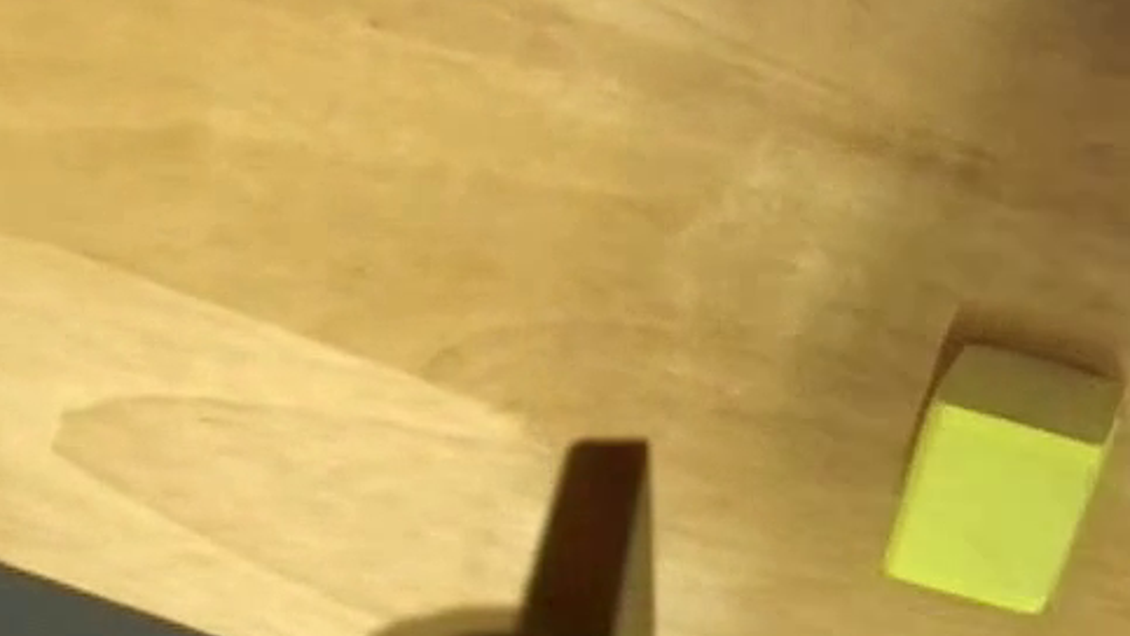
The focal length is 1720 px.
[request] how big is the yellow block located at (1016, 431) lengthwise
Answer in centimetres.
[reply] 4.2 cm
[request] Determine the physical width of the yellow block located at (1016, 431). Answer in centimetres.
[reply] 2.8 cm
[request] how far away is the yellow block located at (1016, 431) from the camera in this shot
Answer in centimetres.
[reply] 27.0 cm
